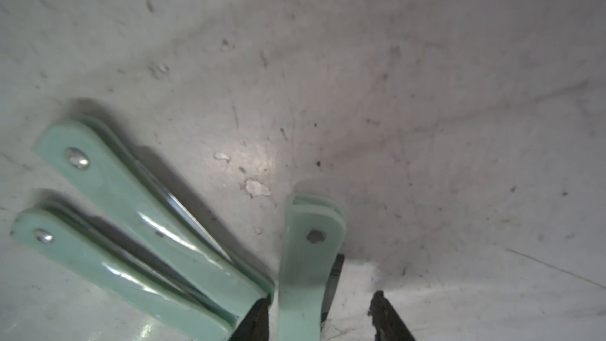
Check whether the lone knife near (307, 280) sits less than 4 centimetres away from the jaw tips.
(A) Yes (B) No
(A) Yes
